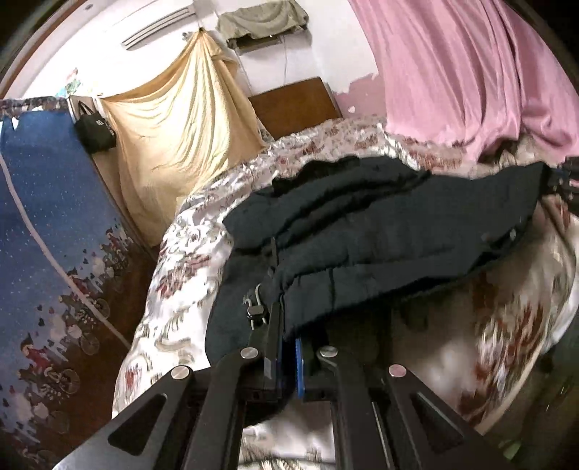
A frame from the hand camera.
Query: Looking at this photo, would you say point <322, 118> is nearer to the camera than point <154, 176>? Return a boolean.
Result: false
Query: Give me the depth of point <324, 113>. (in m) No need to be exact.
Result: 1.62
Query: farther from camera: point <212, 226> or point <178, 195>?
Result: point <178, 195>
Query: Who's closer to the camera, point <101, 325> or point <195, 360>?
Result: point <195, 360>
Query: Q: distance between point <101, 325> and point <212, 226>, in m? No need to be exact.
Result: 0.60
Query: How long would a straight line from point <178, 195> to point <322, 118> be, in m? No need to be exact.
Result: 1.31
